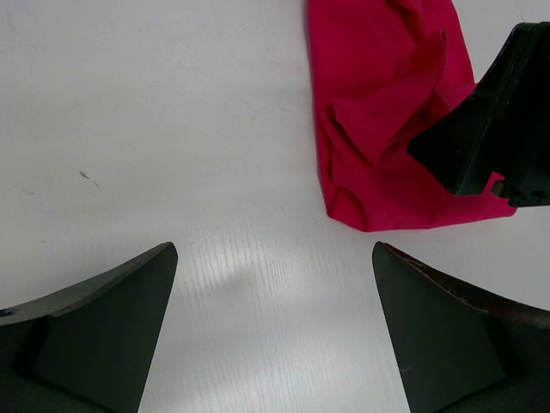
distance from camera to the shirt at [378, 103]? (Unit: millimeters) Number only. 274
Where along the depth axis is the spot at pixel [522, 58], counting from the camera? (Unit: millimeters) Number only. 174
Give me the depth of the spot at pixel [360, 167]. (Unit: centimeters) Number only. 27.1
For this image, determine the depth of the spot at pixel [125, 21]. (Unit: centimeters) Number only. 26.1
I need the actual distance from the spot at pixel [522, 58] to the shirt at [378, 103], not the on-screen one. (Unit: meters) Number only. 0.110
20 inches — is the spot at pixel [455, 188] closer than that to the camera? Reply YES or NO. YES
